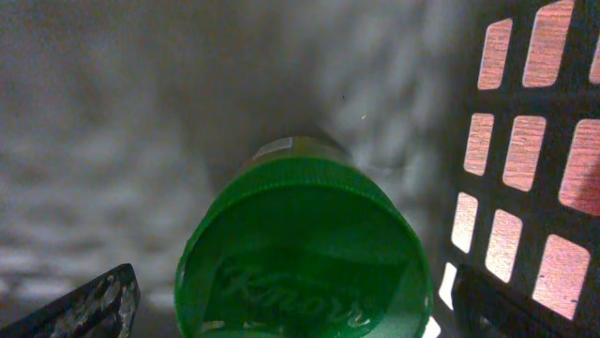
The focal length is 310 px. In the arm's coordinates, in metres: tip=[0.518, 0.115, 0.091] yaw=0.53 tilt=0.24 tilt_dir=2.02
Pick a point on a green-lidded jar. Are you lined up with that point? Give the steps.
Green-lidded jar: pixel (303, 267)
Going straight down, the gripper lands at: (296, 280)
Offset right in the picture: about 0.002 m
Offset up in the picture: about 0.013 m
Picture right, in the arm's axes = (cos(yaw), sin(yaw)) = (cos(0.53), sin(0.53)) = (0.863, 0.506)
Picture up, in the arm's axes = (-sin(yaw), cos(yaw)) = (-0.506, 0.863)
Move = offset right * picture right + offset up * picture up = 0.002 * (0.863, 0.506) + 0.013 * (-0.506, 0.863) = (-0.005, 0.012) m
Target = tip + move = (0.518, 0.115) + (-0.005, 0.012) = (0.513, 0.127) m
Distance to move = sqrt((-0.005)^2 + 0.012^2) = 0.013 m
Lined up (within 0.02 m)? 0.013 < 0.02, so yes
